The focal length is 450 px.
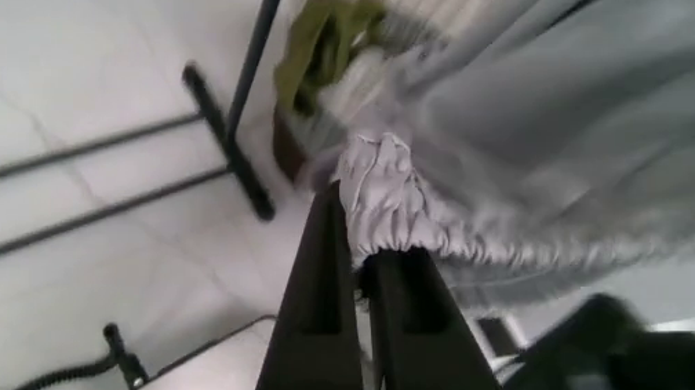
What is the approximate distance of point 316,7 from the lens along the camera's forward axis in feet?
2.068

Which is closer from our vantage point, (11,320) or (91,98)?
(11,320)

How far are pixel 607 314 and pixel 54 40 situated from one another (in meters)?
1.132

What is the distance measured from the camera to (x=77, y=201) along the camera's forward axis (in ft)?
2.721

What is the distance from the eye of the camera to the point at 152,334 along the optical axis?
2.601 feet

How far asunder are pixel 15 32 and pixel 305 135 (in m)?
0.683

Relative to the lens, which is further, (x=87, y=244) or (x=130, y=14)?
(x=130, y=14)

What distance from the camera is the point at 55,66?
0.921m

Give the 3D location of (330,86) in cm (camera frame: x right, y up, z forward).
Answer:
(-2.6, 15.9, 65.6)

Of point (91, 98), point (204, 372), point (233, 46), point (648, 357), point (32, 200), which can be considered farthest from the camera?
point (233, 46)

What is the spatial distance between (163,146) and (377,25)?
55.2cm

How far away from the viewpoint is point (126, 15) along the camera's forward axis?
1040mm

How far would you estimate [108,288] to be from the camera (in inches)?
31.22

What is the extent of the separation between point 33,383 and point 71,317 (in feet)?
0.380

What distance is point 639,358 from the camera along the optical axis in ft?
1.489

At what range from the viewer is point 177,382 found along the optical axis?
1.800ft

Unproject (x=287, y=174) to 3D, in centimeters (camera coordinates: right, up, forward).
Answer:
(-13.8, 4.6, 101.1)

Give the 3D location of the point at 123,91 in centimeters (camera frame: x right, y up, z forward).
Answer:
(-50.1, 23.1, 96.4)

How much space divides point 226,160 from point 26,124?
0.403 metres

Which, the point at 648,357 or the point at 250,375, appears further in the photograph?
the point at 250,375

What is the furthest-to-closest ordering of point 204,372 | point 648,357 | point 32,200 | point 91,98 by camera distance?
point 91,98 > point 32,200 > point 204,372 > point 648,357

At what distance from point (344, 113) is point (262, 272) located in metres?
0.394

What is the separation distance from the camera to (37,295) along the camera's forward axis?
2.434 feet
